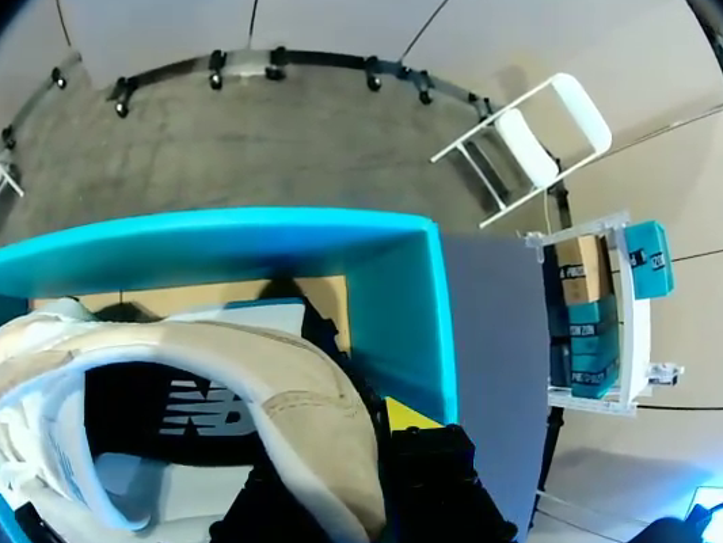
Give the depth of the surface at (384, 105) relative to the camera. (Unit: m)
Roughly 1.338 m.

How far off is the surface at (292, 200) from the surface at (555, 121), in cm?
Straight line: 185.7 cm.

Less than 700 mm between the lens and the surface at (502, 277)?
Yes.

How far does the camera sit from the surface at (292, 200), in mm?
1067 mm.

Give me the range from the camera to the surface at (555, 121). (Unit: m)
Estimated at 1.470 m.

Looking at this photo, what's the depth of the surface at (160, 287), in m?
Its depth is about 0.198 m.

